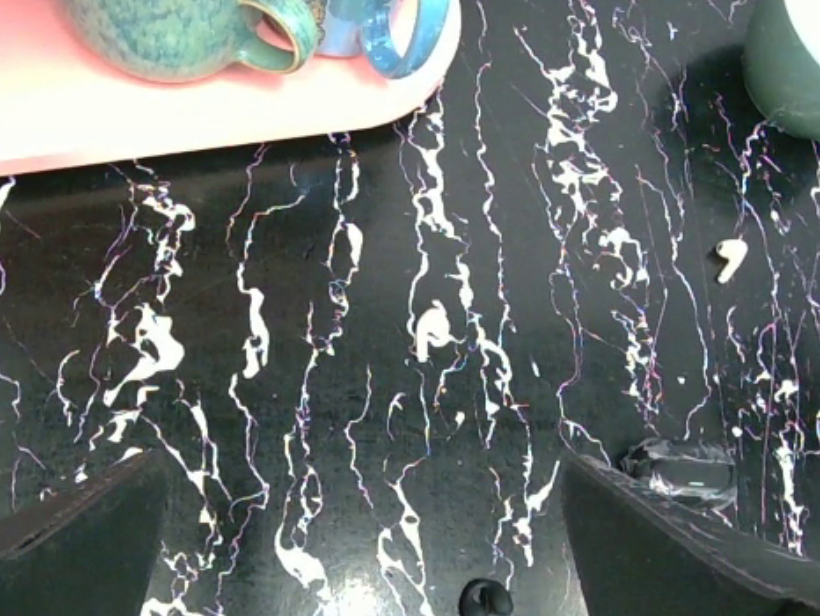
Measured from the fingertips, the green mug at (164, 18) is 272 millimetres away.
